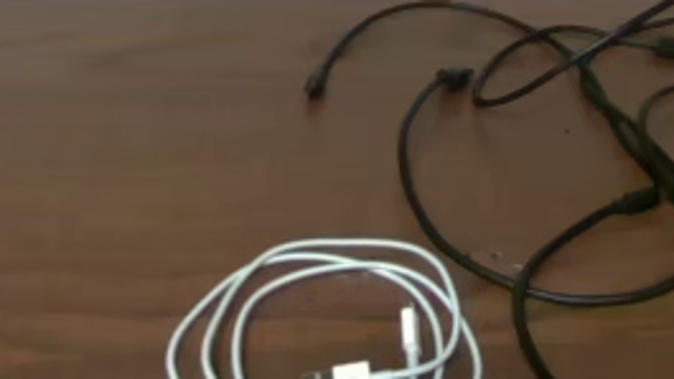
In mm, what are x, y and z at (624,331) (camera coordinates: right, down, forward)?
(114, 56, 323)

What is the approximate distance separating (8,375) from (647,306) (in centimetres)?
24.8

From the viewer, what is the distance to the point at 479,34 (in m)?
0.541

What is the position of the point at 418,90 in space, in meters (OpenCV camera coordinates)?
(0.048, -0.059, 0.482)

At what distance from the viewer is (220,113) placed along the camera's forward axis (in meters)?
0.468

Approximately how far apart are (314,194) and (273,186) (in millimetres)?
21

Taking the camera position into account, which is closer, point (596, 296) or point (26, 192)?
point (596, 296)

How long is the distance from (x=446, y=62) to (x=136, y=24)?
21.3cm

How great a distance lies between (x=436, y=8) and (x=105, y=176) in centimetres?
27.1

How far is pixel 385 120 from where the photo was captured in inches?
17.97

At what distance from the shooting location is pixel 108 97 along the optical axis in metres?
0.483

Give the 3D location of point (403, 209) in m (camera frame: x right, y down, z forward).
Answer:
(0.032, 0.009, 0.392)

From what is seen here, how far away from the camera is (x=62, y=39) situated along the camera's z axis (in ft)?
1.790

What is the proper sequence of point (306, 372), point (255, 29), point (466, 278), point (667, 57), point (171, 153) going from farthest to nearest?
1. point (255, 29)
2. point (667, 57)
3. point (171, 153)
4. point (466, 278)
5. point (306, 372)

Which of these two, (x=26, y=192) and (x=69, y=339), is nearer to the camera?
(x=69, y=339)

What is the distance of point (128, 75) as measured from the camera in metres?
0.502

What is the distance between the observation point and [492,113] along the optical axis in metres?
0.461

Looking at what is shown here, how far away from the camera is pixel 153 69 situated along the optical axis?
0.508m

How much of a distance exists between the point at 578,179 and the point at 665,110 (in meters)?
0.092

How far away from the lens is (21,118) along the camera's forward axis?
46.6cm

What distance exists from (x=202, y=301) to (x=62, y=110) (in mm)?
183

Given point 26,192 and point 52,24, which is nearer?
point 26,192

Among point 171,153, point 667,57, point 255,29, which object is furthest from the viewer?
point 255,29
